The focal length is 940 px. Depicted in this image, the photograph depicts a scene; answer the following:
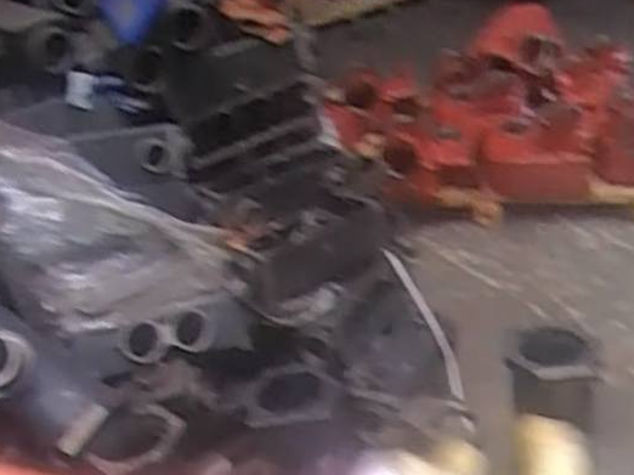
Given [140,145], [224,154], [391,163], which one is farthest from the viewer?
[391,163]

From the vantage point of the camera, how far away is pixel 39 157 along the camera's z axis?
1715mm

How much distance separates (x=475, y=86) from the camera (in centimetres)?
288.0

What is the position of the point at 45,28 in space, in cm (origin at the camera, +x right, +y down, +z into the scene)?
(-50.6, -38.9, 177.5)

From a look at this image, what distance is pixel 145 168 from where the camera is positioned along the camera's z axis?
1.80 m

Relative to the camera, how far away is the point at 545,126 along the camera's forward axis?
2.69 m

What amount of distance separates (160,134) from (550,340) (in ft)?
2.73

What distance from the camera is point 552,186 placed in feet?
8.97

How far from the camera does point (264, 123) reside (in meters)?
1.97

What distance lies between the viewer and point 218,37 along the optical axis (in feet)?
5.55

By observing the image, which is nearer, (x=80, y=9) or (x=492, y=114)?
(x=80, y=9)

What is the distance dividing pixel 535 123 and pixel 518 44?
246mm

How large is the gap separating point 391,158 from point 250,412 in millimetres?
1199

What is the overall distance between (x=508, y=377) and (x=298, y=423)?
958 mm

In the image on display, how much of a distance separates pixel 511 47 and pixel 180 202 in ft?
4.57

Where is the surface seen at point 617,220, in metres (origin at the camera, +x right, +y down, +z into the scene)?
(0.900, -0.051, 2.789)

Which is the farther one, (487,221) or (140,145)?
(487,221)

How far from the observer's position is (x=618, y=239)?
2762 mm

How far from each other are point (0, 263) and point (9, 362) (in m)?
0.36

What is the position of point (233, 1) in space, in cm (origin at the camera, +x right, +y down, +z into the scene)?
(-15.4, -43.6, 175.6)

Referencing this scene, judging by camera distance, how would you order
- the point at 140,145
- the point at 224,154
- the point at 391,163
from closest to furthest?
the point at 140,145 → the point at 224,154 → the point at 391,163

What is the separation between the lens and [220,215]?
1.87 m

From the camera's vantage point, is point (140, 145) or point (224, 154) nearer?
point (140, 145)
